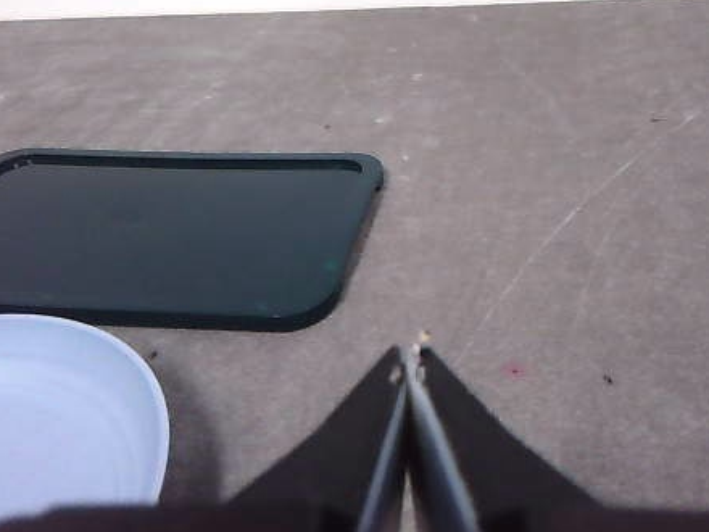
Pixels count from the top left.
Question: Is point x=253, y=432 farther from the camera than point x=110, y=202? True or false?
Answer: False.

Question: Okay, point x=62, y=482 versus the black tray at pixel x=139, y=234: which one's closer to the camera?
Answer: Point x=62, y=482.

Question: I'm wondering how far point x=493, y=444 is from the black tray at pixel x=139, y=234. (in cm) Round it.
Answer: Roughly 35 centimetres.

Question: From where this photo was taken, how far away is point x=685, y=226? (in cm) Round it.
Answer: Roughly 37 centimetres.

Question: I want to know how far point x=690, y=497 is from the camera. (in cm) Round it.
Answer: Roughly 24 centimetres.

